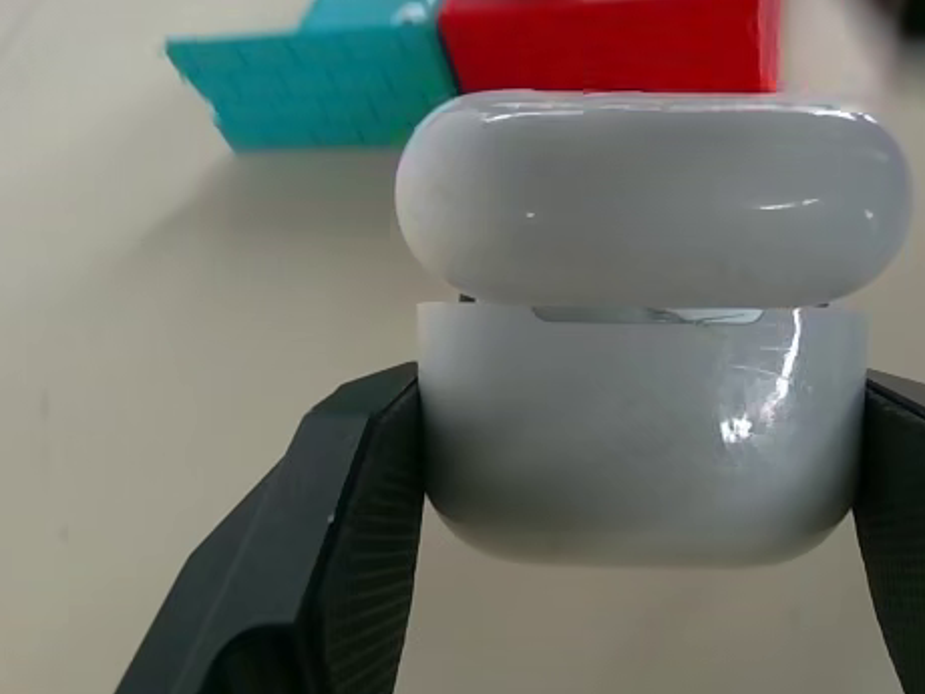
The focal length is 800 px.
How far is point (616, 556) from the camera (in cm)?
8.5
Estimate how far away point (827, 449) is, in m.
0.085
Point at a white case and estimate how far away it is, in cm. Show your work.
Position in the image: (644, 449)
Opposite edges: (648, 561), (654, 94)
Apparent span = sqrt((654 - 648)^2 + (561 - 94)^2) = 467 px
True span: about 4.9 cm
Distance = focal length * true span / apparent span = 800 * 4.9 / 467 = 8.4 cm
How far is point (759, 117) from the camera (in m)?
0.081
